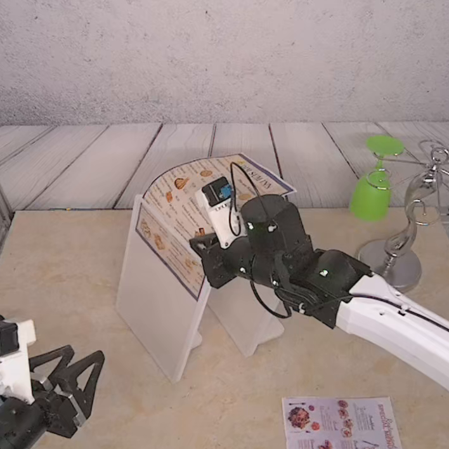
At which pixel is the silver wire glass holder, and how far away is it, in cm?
(448, 186), 91.0 cm
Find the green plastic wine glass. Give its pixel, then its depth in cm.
(370, 193), 102.4 cm
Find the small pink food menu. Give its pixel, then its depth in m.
(346, 436), 0.870 m
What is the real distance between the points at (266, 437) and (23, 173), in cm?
83.1
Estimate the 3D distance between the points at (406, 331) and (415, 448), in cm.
47.3
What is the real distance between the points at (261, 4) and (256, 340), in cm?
63.6
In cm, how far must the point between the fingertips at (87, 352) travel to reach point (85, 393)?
6.1
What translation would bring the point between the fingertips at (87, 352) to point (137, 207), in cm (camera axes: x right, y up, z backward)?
2.8, 20.9, -25.8
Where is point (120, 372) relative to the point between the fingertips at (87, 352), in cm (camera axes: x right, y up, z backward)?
-1.7, -11.3, -33.6
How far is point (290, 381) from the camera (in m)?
0.94
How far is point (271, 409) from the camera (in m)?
0.90
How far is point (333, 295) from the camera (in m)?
0.53
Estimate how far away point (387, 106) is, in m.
1.05
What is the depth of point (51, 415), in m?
0.53
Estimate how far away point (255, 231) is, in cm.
57.4
